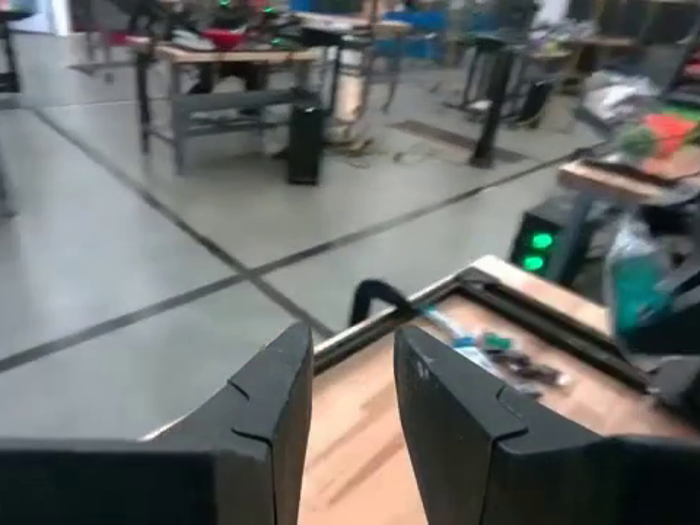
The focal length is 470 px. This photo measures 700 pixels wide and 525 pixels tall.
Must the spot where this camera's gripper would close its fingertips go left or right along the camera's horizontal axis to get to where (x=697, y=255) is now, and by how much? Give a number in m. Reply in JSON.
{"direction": "right", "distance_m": 0.163}

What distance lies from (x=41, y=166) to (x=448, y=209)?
117.55 inches

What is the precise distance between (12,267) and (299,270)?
142.8cm

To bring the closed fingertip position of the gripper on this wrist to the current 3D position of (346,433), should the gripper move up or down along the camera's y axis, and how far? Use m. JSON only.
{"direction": "down", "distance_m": 0.175}

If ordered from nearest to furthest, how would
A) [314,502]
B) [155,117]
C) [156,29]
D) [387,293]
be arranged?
[314,502] < [387,293] < [156,29] < [155,117]

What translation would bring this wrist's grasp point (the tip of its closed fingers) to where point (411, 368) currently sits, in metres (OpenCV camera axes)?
(0.010, 0.000, -0.019)

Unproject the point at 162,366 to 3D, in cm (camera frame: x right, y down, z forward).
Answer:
(-72.4, 40.2, 176.6)

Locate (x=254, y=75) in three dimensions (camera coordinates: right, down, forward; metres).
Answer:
(-0.732, -1.429, 3.554)

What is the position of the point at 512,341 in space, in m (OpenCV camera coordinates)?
(0.242, 0.119, 0.724)

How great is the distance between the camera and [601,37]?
585.5 centimetres

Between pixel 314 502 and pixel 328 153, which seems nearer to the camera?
pixel 314 502

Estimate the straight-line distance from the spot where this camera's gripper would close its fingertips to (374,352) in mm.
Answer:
570

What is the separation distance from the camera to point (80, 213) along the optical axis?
108.68 inches

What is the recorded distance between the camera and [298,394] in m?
0.076

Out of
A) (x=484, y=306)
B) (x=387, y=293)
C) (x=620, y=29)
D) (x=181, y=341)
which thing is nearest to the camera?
(x=387, y=293)

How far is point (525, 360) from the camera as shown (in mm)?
683

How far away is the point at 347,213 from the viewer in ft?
10.646

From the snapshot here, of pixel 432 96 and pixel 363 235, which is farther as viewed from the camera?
pixel 432 96

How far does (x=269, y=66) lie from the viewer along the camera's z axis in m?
3.683

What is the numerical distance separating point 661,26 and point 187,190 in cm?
560.8

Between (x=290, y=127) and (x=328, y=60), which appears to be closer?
(x=290, y=127)

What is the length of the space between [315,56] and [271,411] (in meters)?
3.990

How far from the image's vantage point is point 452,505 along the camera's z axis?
75 mm

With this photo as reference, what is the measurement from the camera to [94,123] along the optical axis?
13.897 feet

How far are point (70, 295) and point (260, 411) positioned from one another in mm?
2371

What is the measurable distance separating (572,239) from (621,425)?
1.229 metres

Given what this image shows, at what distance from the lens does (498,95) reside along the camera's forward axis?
415.8cm
